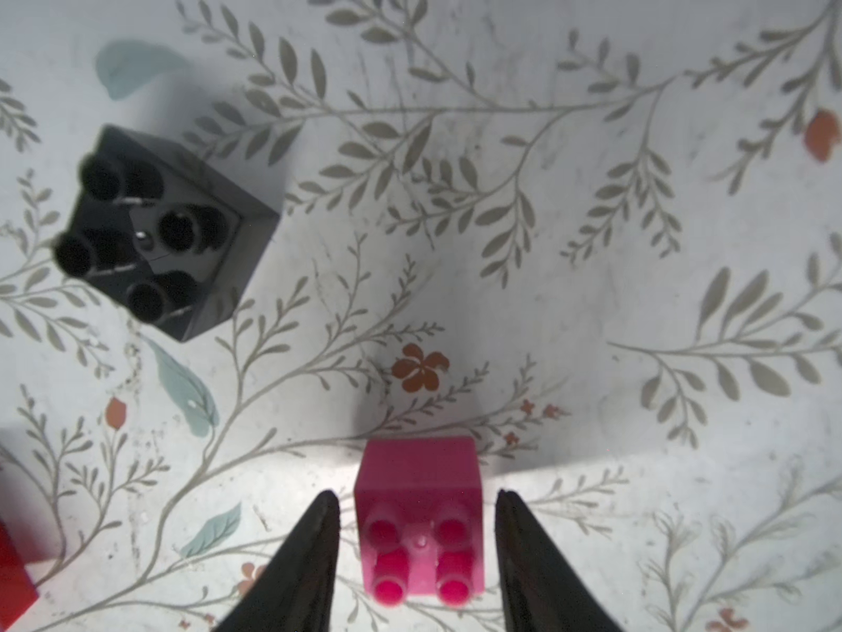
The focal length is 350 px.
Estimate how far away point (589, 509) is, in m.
0.107
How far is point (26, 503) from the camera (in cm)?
11.6
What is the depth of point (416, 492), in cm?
8.5
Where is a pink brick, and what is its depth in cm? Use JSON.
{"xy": [419, 475], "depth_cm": 8.9}
